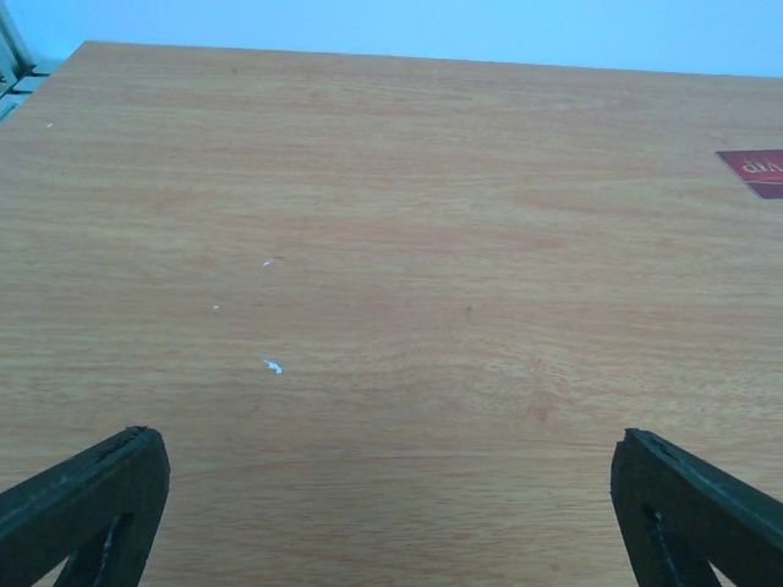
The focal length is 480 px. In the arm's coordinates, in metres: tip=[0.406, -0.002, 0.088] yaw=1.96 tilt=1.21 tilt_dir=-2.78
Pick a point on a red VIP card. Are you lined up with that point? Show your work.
Red VIP card: pixel (760, 168)
Going straight down, the gripper lands at: (374, 565)
Error right in the image ≈ 0.255 m
Error up in the image ≈ 0.246 m
Image right, in the arm's axes = (cos(yaw), sin(yaw)) = (cos(1.96), sin(1.96)) = (-0.379, 0.925)
Image up, in the arm's axes = (-sin(yaw), cos(yaw)) = (-0.925, -0.379)
Move = error right × image right + error up × image up = 0.255 × (-0.379, 0.925) + 0.246 × (-0.925, -0.379) = (-0.324, 0.143) m
New position = tip + move = (0.406, -0.002) + (-0.324, 0.143) = (0.082, 0.141) m
Distance to move = √((-0.324)² + 0.143²) = 0.354 m
Lined up (within 0.02 m)? 0.354 ≥ 0.02, so no
